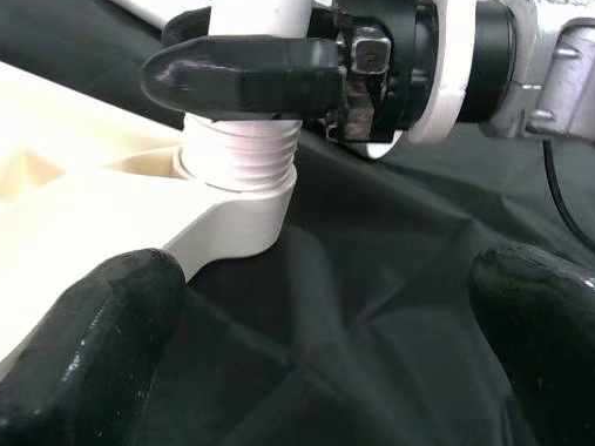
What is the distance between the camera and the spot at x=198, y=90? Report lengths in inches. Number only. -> 5.9
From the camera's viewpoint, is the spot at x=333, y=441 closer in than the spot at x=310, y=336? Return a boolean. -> true
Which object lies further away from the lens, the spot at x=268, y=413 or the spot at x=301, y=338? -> spot at x=301, y=338
